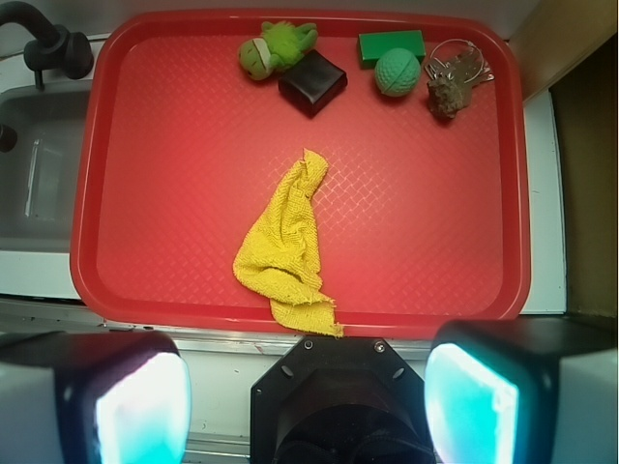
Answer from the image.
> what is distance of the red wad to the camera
Not visible.
> How far back from the lens is the surface at 522,220?
Approximately 27.5 cm.
> Find a yellow cloth and give the pixel.
285,246
